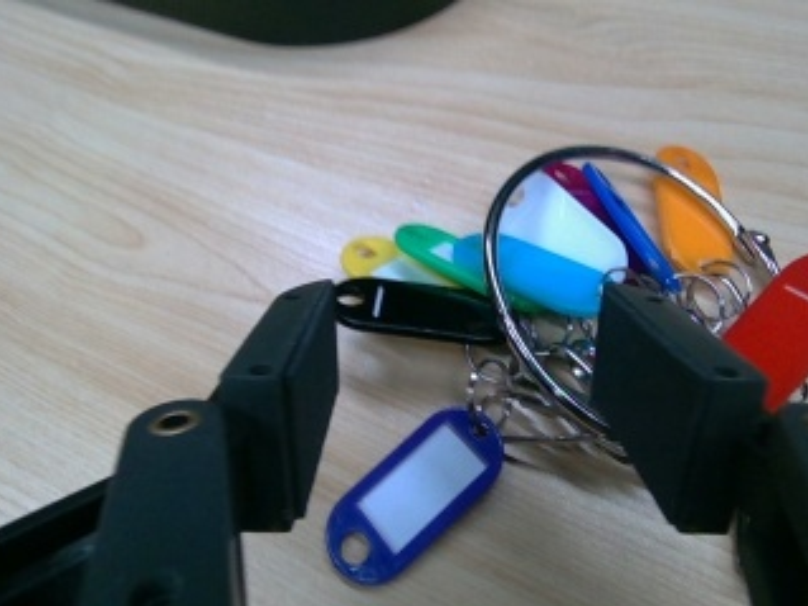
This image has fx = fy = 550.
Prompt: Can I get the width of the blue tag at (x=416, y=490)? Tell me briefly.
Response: Approximately 2.1 cm.

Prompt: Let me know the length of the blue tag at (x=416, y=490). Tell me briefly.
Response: Maybe 4.7 cm.

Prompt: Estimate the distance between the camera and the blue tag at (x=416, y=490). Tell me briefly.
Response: Depth: 12.6 cm.

